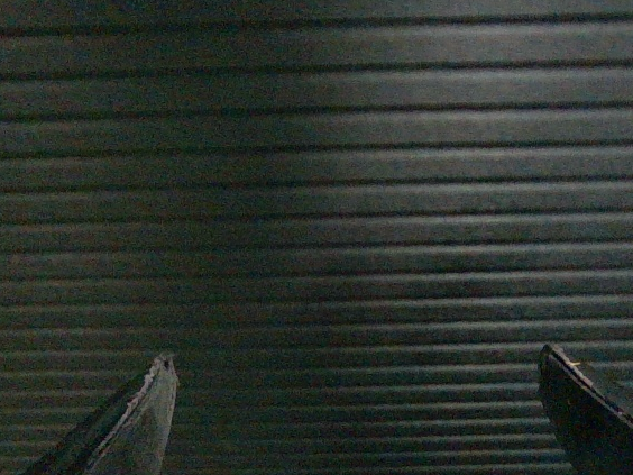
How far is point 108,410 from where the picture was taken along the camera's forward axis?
0.256 ft

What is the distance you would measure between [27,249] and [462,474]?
1.345ft

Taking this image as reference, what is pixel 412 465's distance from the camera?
405mm

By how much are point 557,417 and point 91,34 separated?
0.887 ft

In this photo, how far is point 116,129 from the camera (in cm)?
26.6

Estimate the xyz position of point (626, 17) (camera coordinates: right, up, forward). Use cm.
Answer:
(16.5, 11.7, 24.6)

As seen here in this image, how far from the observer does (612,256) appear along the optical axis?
1.016 ft

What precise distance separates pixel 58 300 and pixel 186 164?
0.484 ft

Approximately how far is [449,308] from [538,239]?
0.250 feet

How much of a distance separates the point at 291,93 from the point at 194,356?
20.9 cm

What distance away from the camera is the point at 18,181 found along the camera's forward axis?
28.0cm

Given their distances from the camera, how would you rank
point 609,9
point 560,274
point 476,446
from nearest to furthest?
point 609,9
point 560,274
point 476,446

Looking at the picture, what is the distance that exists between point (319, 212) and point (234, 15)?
0.121 meters

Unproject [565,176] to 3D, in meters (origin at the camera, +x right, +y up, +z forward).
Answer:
(0.156, 0.038, 0.285)

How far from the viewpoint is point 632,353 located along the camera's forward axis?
0.358 m

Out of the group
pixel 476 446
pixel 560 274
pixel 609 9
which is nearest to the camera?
pixel 609 9

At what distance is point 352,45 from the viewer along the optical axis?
24.6 cm

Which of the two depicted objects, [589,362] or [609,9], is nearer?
[609,9]

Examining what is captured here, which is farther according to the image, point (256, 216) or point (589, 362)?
point (589, 362)

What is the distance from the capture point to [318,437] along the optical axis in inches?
15.14

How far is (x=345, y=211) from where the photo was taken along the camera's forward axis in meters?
0.290

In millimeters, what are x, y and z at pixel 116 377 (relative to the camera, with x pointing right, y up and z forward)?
(-172, -121, 381)

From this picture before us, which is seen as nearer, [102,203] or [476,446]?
[102,203]
